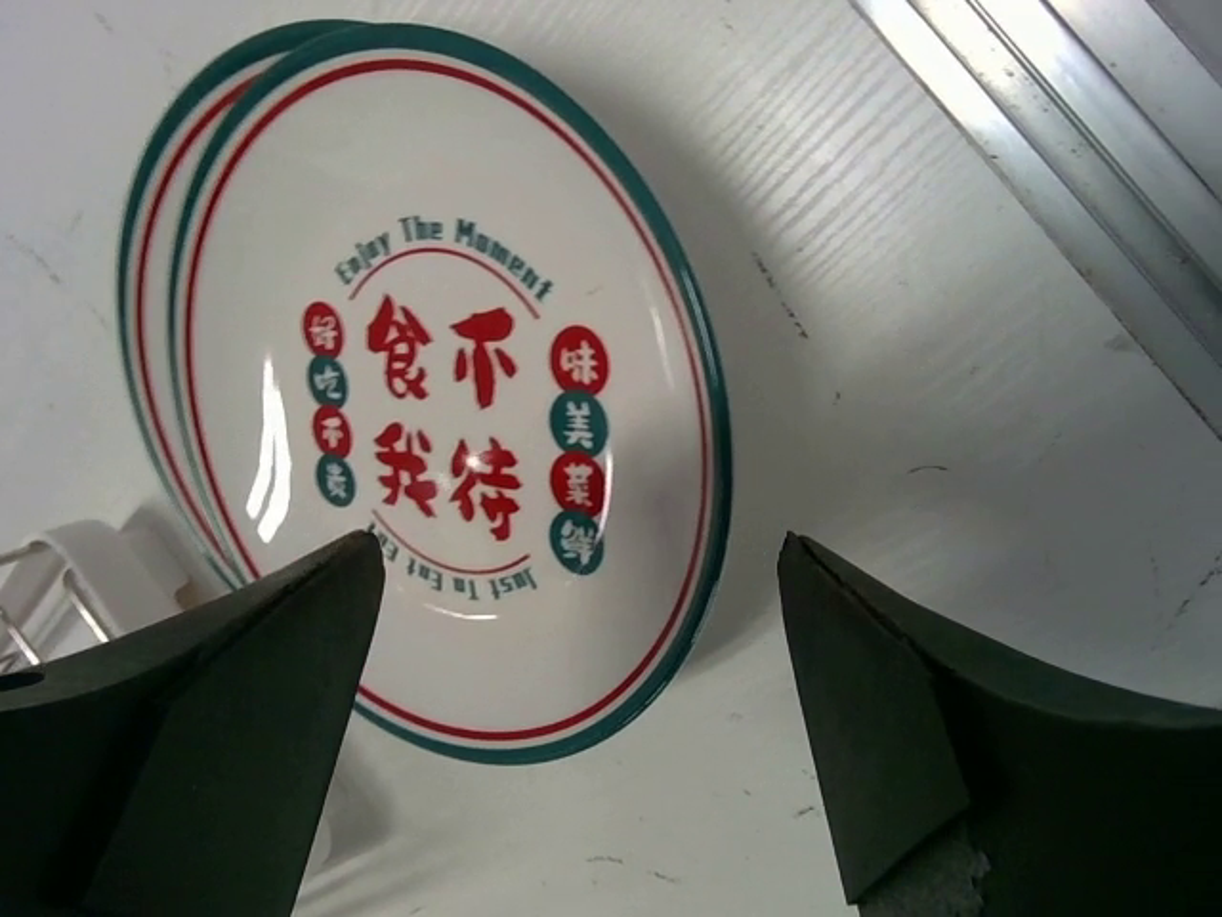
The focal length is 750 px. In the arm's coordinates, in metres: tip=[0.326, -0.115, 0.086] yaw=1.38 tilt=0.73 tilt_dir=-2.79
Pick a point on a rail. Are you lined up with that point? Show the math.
Rail: pixel (1070, 172)
Where the gripper would land if it went straight down: (683, 476)
Gap right in the image ≈ 0.081 m
Gap up in the image ≈ 0.076 m
Image right, in the arm's axes = (cos(yaw), sin(yaw)) = (cos(1.38), sin(1.38)) = (0.190, 0.982)
Image up, in the arm's axes = (-sin(yaw), cos(yaw)) = (-0.982, 0.190)
Move = gap right * image right + gap up * image up = 0.081 * (0.190, 0.982) + 0.076 * (-0.982, 0.190) = (-0.059, 0.094) m
Target = tip + move = (0.326, -0.115) + (-0.059, 0.094) = (0.267, -0.021) m
Distance to move = sqrt((-0.059)^2 + 0.094^2) = 0.111 m
Lined up (within 0.02 m)? 0.111 >= 0.02, so no
